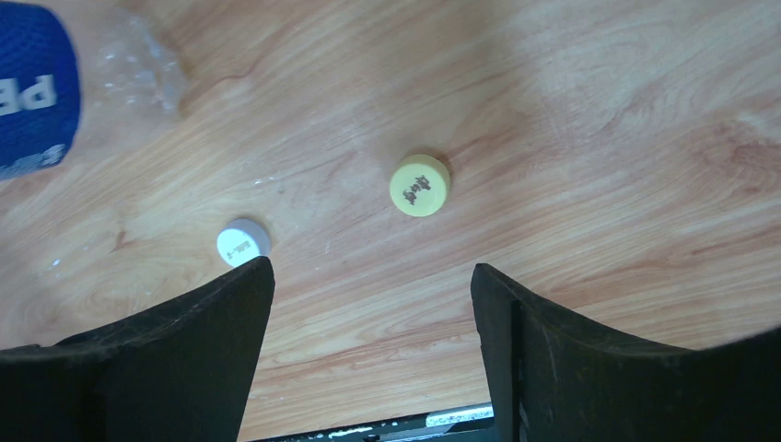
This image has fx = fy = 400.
1. How is the bottle positioned relative to the camera? Give its x, y, z in cm, where the axes are x right, y down, z forward.
(-16.4, -8.8, 21.7)
